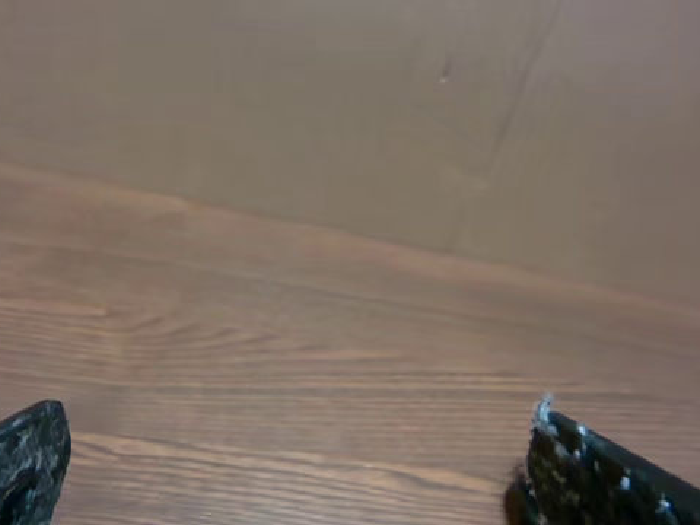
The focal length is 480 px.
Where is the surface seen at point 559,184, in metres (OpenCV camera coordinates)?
(0.284, -0.107, 0.676)

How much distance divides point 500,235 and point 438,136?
0.181 m

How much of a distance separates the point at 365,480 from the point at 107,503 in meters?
0.154

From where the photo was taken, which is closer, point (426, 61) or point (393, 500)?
point (393, 500)

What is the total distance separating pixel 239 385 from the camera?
0.342 metres

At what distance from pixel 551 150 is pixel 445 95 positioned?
17.0 cm

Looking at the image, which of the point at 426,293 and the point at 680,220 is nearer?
the point at 426,293

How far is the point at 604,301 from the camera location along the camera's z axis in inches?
27.73

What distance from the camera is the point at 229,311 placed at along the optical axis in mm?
416

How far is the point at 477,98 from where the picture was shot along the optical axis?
0.600 meters

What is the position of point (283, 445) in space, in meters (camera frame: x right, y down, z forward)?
(-0.045, 0.121, 0.309)

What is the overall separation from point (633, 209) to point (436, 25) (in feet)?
1.305

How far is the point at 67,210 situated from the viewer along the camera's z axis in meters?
0.483

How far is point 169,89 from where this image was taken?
53.3 centimetres

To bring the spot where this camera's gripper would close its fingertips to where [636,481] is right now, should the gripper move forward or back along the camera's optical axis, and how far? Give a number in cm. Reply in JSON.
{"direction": "back", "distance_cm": 2.4}

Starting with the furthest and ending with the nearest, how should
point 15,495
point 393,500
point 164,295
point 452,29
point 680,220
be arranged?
point 680,220
point 452,29
point 164,295
point 393,500
point 15,495

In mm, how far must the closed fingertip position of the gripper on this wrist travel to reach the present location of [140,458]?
222

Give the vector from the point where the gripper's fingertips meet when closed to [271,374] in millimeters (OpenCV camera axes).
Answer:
(-51, 53, 269)

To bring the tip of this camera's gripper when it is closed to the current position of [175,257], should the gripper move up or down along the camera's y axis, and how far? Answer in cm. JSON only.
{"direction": "up", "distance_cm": 3.9}

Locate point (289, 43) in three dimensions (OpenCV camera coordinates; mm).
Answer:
(-70, -250, 534)

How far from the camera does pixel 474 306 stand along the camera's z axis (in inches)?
22.40

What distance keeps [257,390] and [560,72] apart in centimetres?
52.8

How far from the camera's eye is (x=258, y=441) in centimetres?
30.5

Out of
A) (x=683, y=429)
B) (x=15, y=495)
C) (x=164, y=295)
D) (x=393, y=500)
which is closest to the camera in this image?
(x=15, y=495)

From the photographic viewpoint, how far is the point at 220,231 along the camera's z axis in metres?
0.547

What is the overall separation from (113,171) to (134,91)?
10.4 cm

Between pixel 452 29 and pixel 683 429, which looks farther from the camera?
pixel 452 29
